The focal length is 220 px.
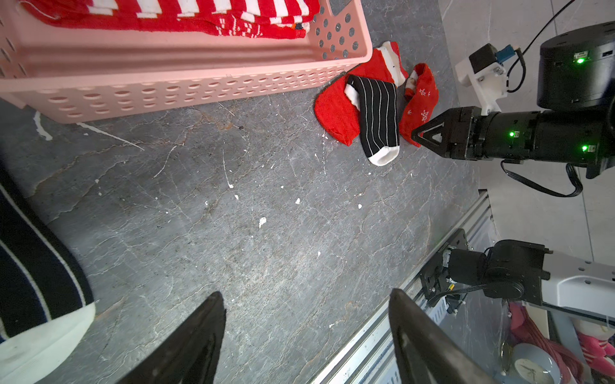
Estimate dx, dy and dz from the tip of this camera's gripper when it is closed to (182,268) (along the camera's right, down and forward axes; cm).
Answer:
(-11.5, 2.2, 10.2)

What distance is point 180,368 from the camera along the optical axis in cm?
6.4

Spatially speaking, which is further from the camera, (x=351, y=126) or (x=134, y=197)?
(x=351, y=126)

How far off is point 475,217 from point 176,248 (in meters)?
0.681

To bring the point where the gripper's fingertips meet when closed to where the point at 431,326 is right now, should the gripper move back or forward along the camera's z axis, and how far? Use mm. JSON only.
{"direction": "back", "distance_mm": 25}

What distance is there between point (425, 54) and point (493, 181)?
40.5 cm

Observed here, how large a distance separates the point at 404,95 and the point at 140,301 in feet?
1.602

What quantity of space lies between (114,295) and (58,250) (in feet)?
0.162

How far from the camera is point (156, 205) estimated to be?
0.625 feet

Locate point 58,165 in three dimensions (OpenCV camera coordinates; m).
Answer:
(-0.185, -0.012, 0.159)

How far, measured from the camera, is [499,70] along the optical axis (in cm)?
28.4

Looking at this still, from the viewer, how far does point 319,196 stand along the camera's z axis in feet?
0.951

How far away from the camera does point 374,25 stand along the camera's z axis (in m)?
0.392

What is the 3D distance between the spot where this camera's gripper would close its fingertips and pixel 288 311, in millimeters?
182

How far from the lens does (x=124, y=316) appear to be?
0.173 metres

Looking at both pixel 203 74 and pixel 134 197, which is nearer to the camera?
pixel 203 74

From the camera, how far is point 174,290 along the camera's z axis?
0.193 meters

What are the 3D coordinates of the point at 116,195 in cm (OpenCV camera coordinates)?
(-15.7, 0.9, 17.6)

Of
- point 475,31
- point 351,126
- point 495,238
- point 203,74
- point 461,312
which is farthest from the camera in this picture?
point 495,238

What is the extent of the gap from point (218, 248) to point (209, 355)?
142 mm

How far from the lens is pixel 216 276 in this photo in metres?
0.212

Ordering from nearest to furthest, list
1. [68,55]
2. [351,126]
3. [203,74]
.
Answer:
[203,74], [68,55], [351,126]

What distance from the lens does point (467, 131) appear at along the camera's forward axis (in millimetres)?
290

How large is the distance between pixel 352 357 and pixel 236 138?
31.5cm

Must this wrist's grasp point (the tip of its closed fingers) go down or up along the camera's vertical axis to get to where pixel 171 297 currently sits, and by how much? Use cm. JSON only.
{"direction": "down", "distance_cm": 4.5}

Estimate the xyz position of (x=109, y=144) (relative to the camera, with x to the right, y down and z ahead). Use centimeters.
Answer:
(-16.2, -3.0, 17.6)
